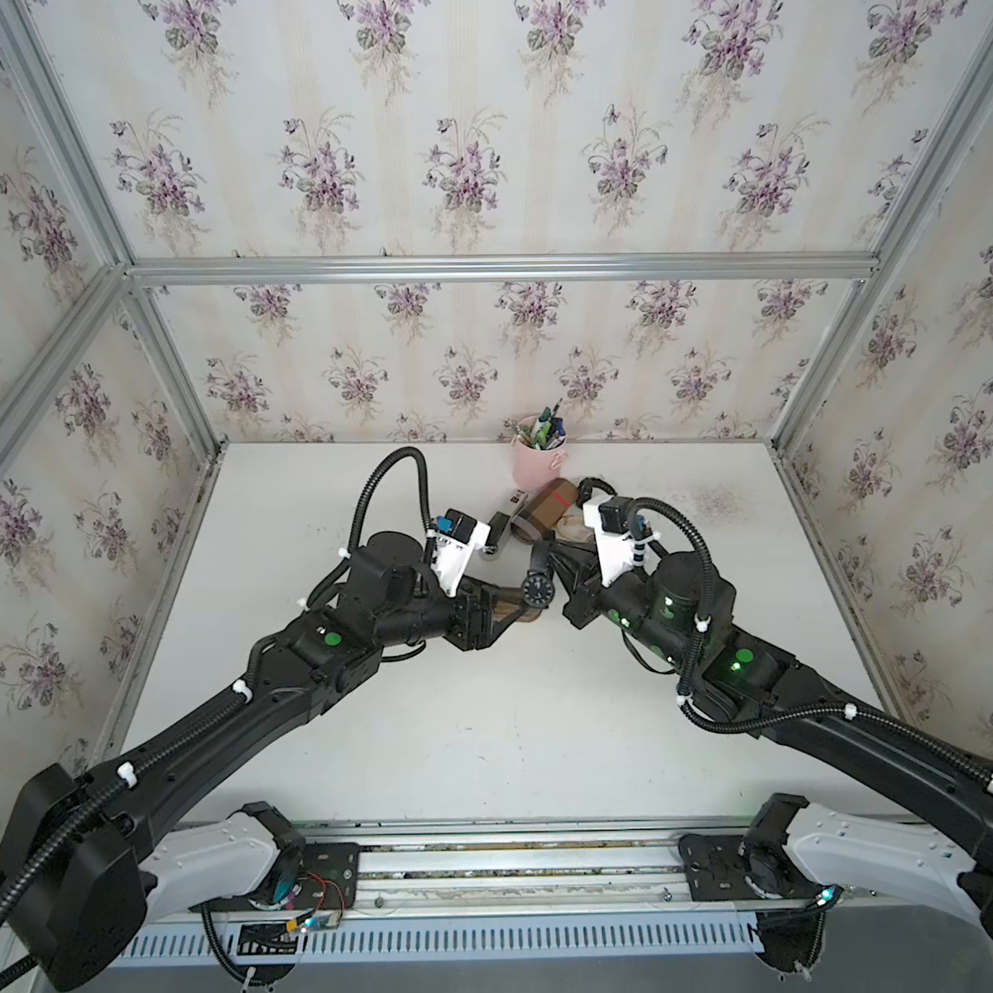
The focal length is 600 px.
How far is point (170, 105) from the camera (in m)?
0.80
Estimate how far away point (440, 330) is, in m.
1.07
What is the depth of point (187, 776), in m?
0.44
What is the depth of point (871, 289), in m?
0.98
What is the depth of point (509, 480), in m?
1.15
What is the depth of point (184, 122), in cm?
81.5
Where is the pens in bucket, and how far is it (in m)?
(548, 431), 1.070 m
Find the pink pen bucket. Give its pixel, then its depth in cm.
(534, 468), 108.7 cm
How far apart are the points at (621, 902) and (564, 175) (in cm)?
97.9
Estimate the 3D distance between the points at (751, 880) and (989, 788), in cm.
38.7
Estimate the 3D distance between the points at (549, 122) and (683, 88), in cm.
18.0
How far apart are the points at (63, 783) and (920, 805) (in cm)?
62.3
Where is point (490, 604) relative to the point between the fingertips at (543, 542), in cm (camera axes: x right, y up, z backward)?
-6.4, -6.2, 6.6
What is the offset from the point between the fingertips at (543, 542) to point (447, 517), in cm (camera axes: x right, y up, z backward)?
-11.1, 3.1, 4.3
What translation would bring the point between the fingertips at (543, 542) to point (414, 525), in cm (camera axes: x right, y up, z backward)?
-14.5, 2.3, 6.0
